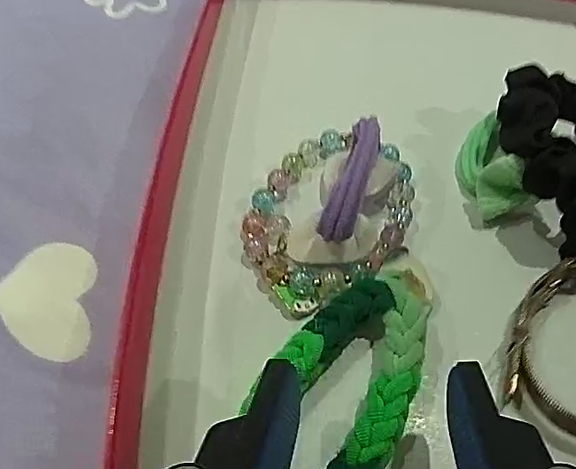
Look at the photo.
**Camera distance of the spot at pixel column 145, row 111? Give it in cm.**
20.2

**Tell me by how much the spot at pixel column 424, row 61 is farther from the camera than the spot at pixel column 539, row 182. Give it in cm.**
6.6

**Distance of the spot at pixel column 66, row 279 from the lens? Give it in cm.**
16.4

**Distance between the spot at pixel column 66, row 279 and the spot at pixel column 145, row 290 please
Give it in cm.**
3.6

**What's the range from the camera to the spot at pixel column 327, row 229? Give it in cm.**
15.8

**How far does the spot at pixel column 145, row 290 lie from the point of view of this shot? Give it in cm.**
14.7

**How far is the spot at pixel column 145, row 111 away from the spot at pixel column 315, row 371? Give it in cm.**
11.8

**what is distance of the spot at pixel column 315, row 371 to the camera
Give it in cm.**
14.9

